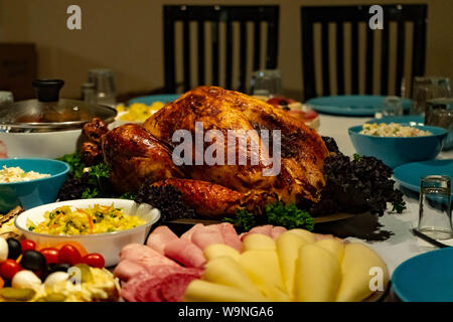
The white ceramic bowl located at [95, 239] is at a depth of 133 cm.
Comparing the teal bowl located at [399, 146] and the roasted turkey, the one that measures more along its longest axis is the roasted turkey.
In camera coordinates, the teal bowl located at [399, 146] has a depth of 183 cm.
